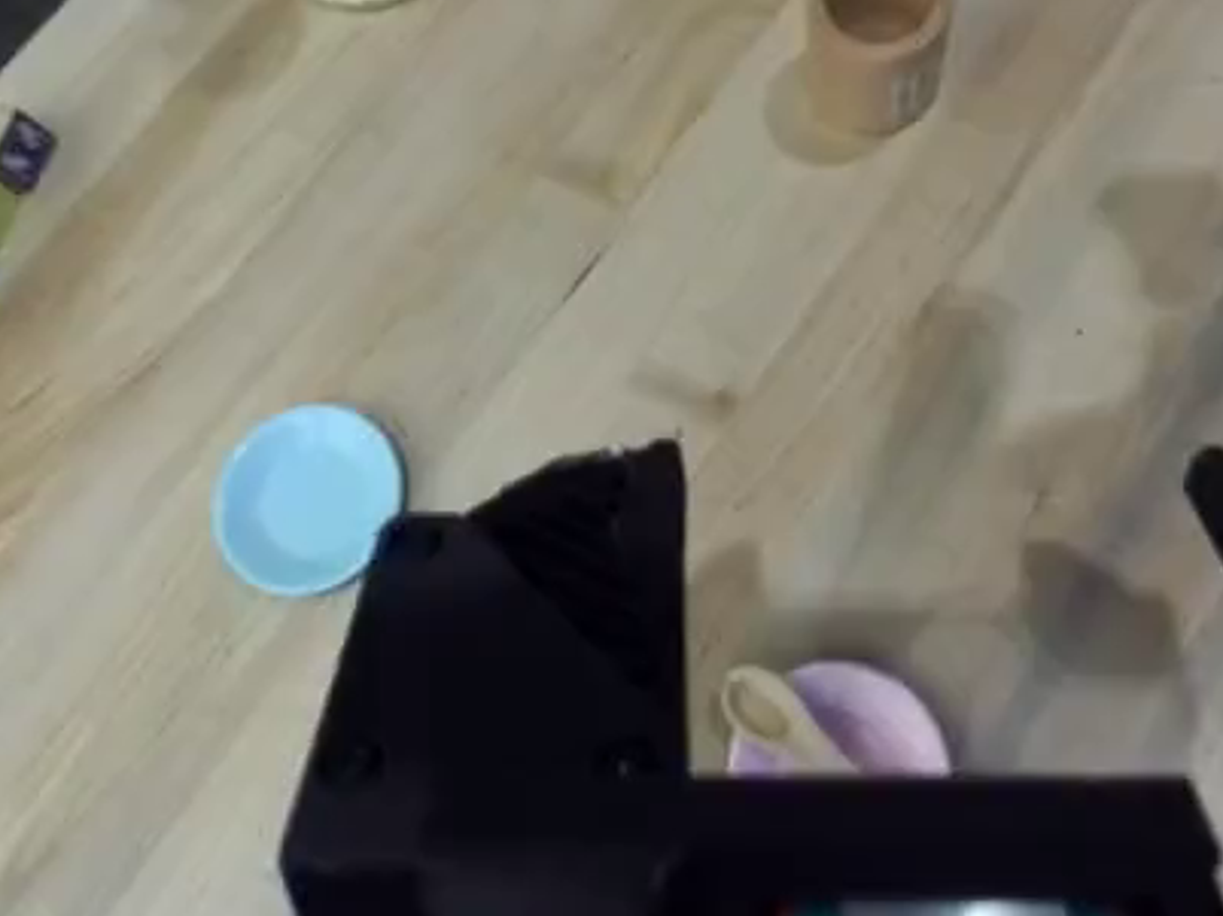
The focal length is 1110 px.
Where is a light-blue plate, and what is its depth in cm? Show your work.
Position in the image: (314, 473)
Edges: (254, 586), (354, 415)
Size in the image = √((354 - 254)² + (586 - 415)²) = 198 px
Physical size ≈ 7.8 cm
Depth = focal length × physical size / size in the image = 1110 × 7.8 / 198 = 43.7 cm
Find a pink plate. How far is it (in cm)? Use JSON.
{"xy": [862, 701], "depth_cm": 40.7}
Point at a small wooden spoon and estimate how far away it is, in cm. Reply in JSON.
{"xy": [768, 713], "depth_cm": 40.4}
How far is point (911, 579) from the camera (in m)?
0.43
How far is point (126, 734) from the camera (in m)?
0.44
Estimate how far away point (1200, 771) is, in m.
0.40
